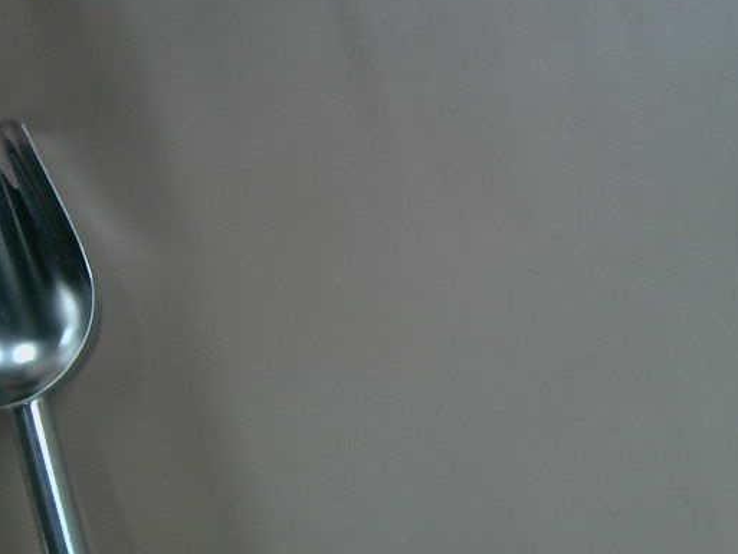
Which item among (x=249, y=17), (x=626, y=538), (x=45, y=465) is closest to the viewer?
(x=45, y=465)

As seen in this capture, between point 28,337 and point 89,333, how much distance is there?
1.12 inches

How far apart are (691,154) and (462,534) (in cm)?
24.7

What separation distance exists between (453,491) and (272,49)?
26.1 centimetres

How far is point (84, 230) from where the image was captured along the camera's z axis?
358 millimetres

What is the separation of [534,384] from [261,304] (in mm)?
157

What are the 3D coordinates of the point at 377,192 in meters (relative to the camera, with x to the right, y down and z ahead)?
(0.005, -0.046, 0.360)

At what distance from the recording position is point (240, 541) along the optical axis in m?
0.372

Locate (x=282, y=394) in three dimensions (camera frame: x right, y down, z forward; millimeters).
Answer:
(-47, 64, 367)

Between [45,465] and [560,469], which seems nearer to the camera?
[45,465]

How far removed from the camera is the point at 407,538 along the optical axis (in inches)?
14.73

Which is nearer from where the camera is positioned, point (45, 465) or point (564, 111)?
point (45, 465)

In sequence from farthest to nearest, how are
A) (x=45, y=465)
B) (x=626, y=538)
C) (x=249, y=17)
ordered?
(x=626, y=538), (x=249, y=17), (x=45, y=465)

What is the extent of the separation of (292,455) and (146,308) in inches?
4.43

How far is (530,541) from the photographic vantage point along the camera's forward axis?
0.376m

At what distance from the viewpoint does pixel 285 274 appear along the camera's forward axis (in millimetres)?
363

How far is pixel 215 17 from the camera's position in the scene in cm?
35.2

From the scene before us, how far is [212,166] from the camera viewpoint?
35.7 cm

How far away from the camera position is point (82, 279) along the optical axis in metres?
0.335

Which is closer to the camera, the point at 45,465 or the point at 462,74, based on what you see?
the point at 45,465

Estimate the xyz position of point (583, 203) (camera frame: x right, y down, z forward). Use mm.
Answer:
(119, -41, 363)

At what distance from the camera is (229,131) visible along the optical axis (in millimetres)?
356

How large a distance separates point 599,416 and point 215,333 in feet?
0.714
